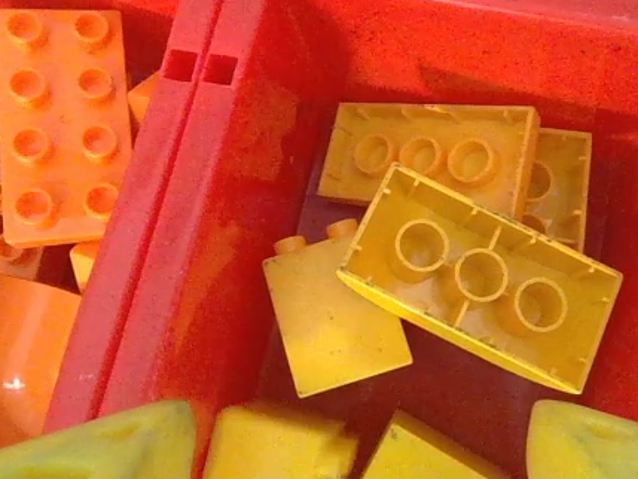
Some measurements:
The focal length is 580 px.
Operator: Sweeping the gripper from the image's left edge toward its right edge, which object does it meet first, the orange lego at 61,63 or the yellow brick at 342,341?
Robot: the orange lego
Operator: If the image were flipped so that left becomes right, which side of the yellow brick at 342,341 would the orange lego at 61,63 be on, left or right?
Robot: right
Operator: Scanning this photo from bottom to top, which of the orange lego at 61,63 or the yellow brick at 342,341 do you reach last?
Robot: the orange lego
